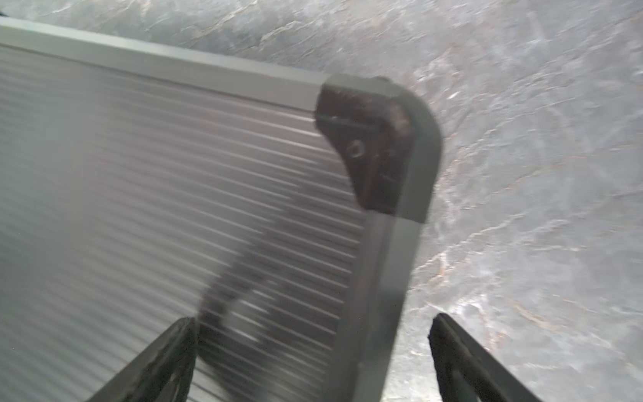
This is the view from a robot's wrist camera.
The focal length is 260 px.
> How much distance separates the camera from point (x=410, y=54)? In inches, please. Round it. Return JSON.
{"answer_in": 8}
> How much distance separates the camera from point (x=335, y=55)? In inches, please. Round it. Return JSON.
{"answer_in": 8}
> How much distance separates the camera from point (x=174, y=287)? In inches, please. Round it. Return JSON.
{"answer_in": 4}
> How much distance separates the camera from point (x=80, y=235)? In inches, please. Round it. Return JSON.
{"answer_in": 4}
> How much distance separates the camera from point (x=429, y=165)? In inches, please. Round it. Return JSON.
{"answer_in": 4}
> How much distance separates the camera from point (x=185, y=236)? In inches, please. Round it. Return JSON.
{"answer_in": 4}
